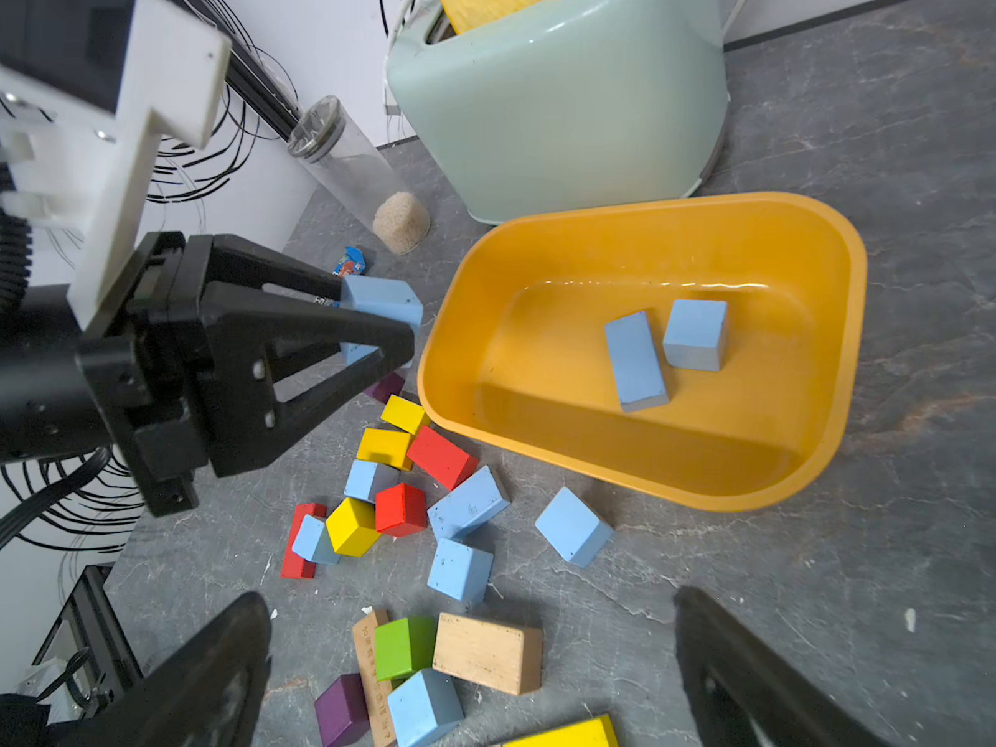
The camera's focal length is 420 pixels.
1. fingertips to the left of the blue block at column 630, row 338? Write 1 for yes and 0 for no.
1
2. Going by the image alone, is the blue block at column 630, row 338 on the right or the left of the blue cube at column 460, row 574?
right
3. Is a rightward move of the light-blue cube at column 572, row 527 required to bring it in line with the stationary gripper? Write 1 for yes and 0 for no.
0
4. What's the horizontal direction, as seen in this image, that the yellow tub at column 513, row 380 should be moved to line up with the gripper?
left
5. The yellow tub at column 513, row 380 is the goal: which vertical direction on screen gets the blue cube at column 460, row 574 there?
up
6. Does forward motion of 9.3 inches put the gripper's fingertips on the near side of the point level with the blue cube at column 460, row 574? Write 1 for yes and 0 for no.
0
